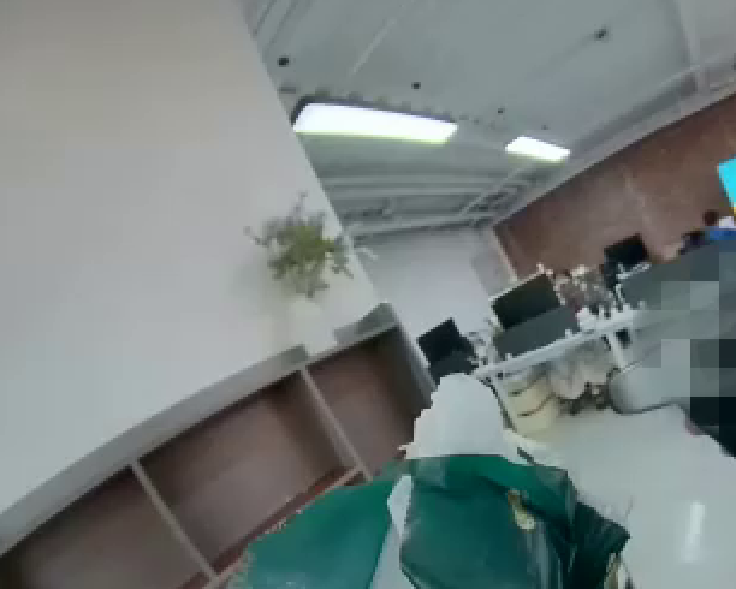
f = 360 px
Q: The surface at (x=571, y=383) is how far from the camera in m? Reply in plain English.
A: Its depth is about 2.8 m.
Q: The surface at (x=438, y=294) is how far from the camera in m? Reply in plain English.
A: Its depth is about 5.0 m.
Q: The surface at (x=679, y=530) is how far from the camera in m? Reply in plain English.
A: Its depth is about 0.9 m.
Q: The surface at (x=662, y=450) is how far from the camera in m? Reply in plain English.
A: Its depth is about 1.5 m.
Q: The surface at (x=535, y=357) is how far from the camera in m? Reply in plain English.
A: Its depth is about 2.8 m.
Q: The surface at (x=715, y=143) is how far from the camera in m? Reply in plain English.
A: Its depth is about 3.3 m.
